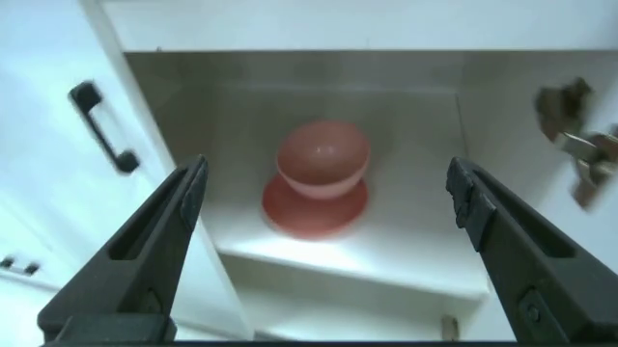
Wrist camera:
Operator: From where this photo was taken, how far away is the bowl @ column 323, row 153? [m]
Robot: About 0.534m from the camera.
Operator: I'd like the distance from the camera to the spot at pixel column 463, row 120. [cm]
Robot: Maybe 59.1cm.
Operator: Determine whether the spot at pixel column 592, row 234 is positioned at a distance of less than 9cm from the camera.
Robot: No.
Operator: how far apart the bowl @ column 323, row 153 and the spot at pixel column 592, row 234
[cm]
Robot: roughly 37.2cm
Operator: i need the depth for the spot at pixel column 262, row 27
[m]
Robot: Its depth is about 0.221m.
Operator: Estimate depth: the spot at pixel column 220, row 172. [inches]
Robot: I'd estimate 23.1in.
